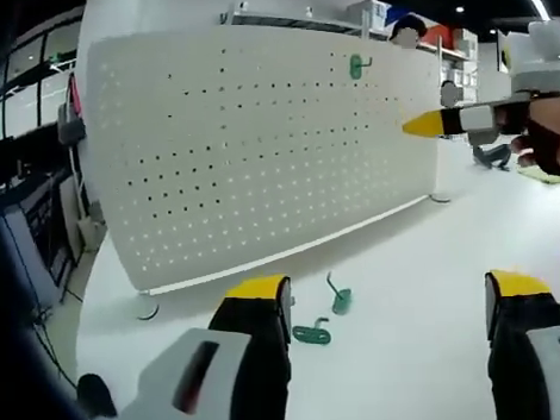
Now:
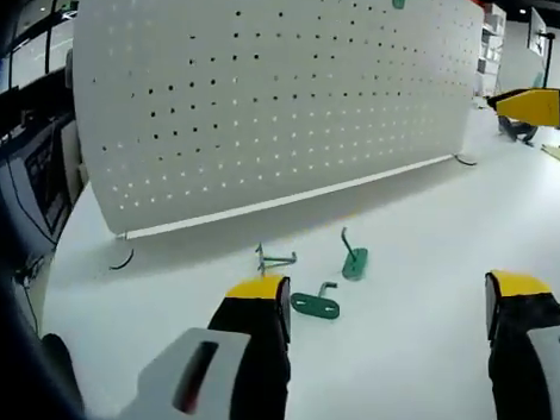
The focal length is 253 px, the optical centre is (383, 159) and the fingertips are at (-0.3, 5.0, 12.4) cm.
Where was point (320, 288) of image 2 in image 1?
[314, 323]
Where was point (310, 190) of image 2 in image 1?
[299, 245]
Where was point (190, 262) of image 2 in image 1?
[204, 313]
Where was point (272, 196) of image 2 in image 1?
[268, 253]
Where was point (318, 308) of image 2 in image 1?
[314, 337]
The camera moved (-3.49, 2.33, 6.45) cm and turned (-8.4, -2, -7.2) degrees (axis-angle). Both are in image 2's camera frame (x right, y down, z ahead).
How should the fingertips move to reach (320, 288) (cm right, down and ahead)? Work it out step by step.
In image 1: (314, 323)
Lens distortion: too large to triangulate
Depth by eye ≈ 22.0 cm
Right of the camera ≈ -6.2 cm
Down from the camera ≈ 12.7 cm
Offset = (right, down, depth) − fingertips = (-6.2, 12.7, 22.0) − (-0.3, 5.0, 12.4) = (-5.9, 7.7, 9.6) cm
Between the fingers? no
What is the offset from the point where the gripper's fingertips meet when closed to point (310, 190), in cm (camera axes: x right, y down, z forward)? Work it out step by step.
In image 1: (299, 245)
Lens distortion: small
With the camera's turn undone = (299, 245) rotated by (8.4, 2, 7.2) degrees = (304, 195)
Parallax in x = 304 − 310 = -6 px, too small to triangulate
Depth by eye ≈ 36.9 cm
Right of the camera ≈ -11.0 cm
Down from the camera ≈ 4.8 cm
Offset = (right, down, depth) − fingertips = (-11.0, 4.8, 36.9) − (-0.3, 5.0, 12.4) = (-10.7, -0.2, 24.5) cm
Between the fingers? no
